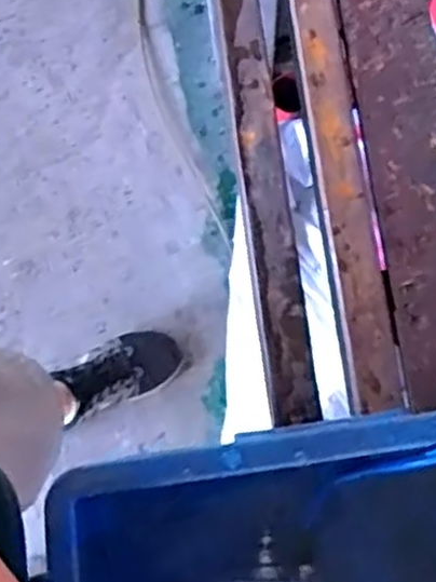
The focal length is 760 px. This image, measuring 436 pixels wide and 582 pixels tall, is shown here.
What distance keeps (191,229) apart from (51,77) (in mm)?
402

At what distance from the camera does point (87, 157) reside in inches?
55.41

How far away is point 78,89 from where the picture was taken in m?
1.431

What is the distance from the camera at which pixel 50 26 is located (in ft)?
4.775

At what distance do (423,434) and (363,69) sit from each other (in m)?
0.312

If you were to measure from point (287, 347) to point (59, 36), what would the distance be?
1105 millimetres

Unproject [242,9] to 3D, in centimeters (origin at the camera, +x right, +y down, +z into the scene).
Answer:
(1.9, -22.9, 59.3)

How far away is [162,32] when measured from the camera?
55.89 inches

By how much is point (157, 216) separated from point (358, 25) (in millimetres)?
838

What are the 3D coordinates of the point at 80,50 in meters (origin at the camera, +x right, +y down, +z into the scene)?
(-0.265, -0.465, 1.440)

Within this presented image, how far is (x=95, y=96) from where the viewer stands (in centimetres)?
142.9

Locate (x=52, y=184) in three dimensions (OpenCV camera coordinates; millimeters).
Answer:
(-302, -200, 1406)

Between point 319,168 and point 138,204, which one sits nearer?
point 319,168

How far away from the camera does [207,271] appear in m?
1.366

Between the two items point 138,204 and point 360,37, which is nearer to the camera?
point 360,37

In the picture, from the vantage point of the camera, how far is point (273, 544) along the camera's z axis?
0.488 metres

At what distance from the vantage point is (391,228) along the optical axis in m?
0.574

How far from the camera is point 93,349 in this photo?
133.1cm

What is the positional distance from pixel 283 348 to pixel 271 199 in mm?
114

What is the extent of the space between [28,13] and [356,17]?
1.042 m
